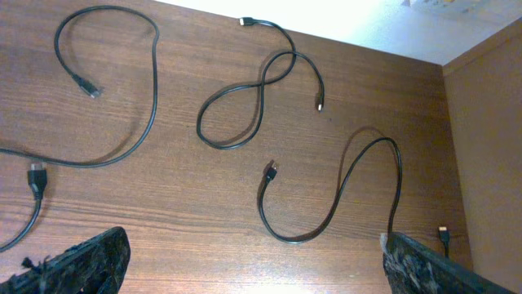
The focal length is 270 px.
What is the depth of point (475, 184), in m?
0.556
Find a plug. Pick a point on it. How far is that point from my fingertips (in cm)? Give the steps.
Where the fingertips would meet: at (258, 243), depth ≈ 9.5 cm
Plug: at (37, 174), depth ≈ 37.6 cm
Forward = object depth - fingertip depth = 37.6 - 9.5 = 28.1 cm
Right of the fingertips ≈ -31.7 cm
Down from the fingertips ≈ 0.5 cm
Straight-line distance = √(forward² + right² + down²) = √(28.1² + (-31.7)² + 0.5²) = 42.4 cm
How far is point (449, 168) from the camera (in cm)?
58.4
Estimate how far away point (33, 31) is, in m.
0.435
